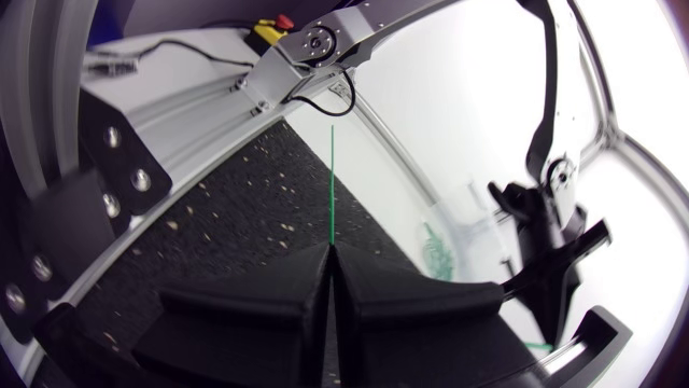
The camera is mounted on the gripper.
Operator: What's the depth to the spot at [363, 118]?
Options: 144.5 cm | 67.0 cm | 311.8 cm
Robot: 67.0 cm
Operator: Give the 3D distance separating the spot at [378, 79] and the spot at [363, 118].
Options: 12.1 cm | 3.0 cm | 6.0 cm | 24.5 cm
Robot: 12.1 cm
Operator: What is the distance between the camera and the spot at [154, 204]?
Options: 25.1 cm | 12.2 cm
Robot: 12.2 cm
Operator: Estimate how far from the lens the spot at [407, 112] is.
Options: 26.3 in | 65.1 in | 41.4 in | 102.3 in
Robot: 26.3 in
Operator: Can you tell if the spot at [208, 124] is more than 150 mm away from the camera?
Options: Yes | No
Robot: Yes
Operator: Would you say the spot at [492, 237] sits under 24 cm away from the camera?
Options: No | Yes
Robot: No
